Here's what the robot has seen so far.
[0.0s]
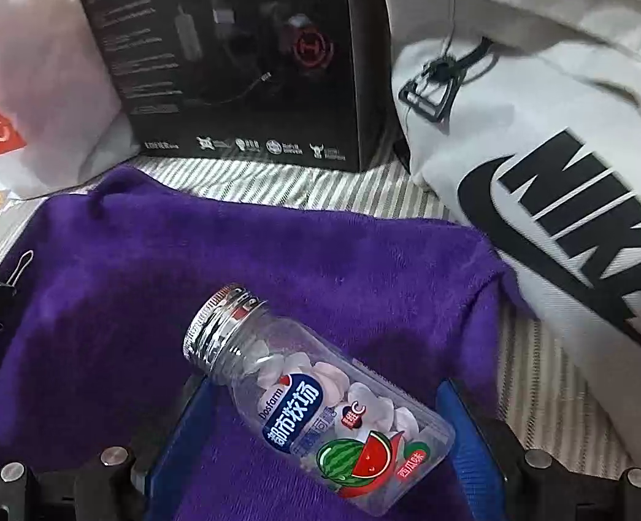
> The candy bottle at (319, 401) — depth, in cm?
8.7 cm.
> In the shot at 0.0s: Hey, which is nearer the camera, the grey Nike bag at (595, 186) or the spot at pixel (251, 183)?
The grey Nike bag at (595, 186).
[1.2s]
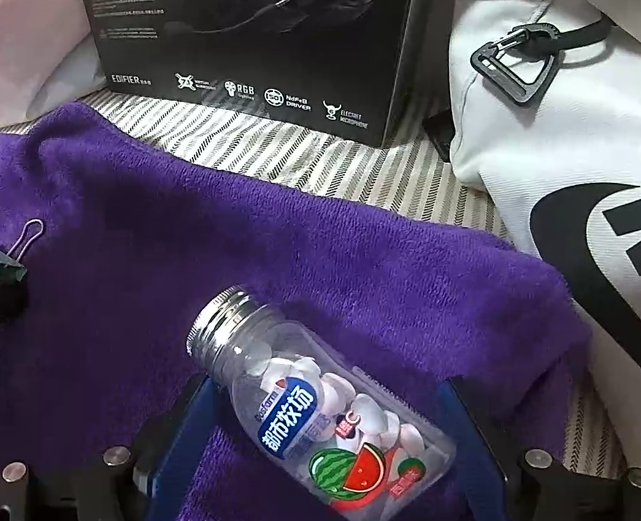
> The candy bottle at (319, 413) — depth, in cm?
8.6 cm.
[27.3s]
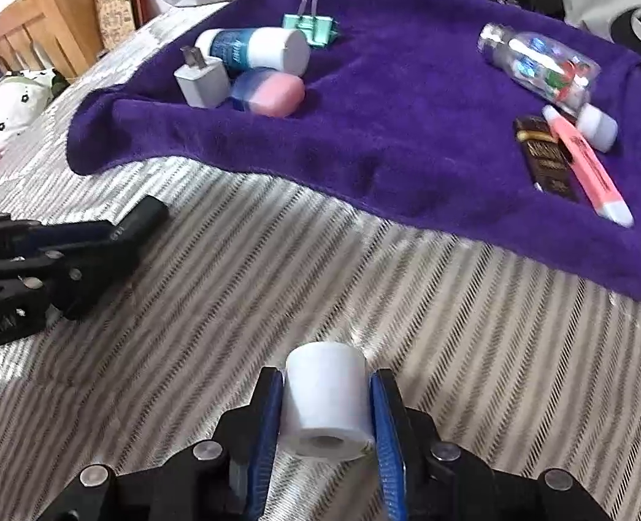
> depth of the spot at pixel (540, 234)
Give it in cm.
12.8 cm.
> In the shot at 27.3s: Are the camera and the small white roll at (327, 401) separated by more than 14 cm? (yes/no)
No.
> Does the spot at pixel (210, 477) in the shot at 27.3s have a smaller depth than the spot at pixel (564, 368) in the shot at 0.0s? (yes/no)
Yes.
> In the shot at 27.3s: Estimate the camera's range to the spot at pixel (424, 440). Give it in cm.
8.1 cm.
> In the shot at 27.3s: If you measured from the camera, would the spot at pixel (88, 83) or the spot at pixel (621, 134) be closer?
The spot at pixel (621, 134).
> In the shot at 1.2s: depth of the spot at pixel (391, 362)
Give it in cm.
12.6 cm.
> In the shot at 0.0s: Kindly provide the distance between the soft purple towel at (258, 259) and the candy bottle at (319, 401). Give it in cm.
13.3 cm.
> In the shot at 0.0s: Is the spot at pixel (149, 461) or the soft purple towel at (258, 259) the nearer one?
The spot at pixel (149, 461).
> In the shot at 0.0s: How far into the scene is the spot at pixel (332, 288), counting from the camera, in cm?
19.6 cm.
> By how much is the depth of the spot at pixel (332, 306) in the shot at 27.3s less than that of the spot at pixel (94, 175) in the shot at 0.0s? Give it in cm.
16.5 cm.
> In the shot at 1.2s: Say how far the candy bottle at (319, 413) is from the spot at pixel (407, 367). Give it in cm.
4.9 cm.
